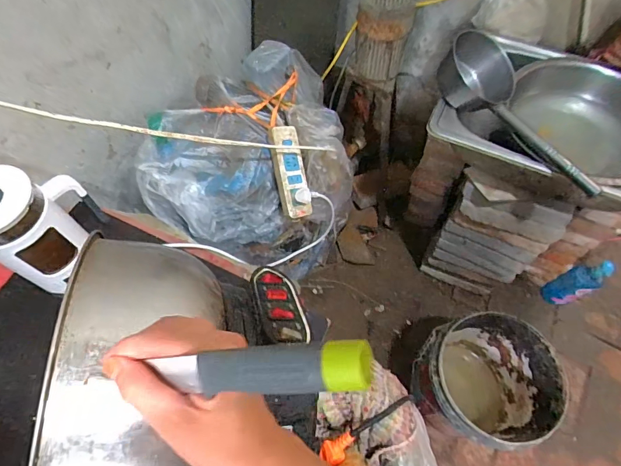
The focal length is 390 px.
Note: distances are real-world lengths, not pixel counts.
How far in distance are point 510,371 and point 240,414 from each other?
109.0cm

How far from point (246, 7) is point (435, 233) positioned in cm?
89.1

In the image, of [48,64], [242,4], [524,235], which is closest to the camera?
[48,64]

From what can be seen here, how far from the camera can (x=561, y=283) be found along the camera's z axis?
1270 mm

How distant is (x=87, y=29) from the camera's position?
2.272 ft

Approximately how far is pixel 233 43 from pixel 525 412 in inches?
49.61

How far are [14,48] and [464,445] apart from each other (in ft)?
4.469

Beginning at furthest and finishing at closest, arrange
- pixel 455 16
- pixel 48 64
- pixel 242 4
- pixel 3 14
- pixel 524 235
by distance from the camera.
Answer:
1. pixel 455 16
2. pixel 242 4
3. pixel 524 235
4. pixel 48 64
5. pixel 3 14

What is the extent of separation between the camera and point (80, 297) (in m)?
0.298

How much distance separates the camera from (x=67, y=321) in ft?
0.927

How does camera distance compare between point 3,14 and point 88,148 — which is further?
point 88,148

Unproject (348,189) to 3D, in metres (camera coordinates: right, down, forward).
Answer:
(0.081, -0.094, 0.839)

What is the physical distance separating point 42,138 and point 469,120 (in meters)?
0.966

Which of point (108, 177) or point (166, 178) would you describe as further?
point (108, 177)

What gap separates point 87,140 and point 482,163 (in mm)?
884

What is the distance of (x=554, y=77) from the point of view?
35.31 inches

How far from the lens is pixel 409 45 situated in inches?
56.90

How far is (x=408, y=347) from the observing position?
1275 millimetres

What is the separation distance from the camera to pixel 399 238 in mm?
1434

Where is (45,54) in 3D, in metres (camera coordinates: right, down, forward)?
(-0.438, -0.294, 0.650)

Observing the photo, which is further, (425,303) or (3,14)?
(425,303)

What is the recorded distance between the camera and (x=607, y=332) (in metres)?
1.282

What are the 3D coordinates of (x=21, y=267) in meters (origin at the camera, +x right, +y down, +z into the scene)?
(-0.360, 0.043, 0.493)
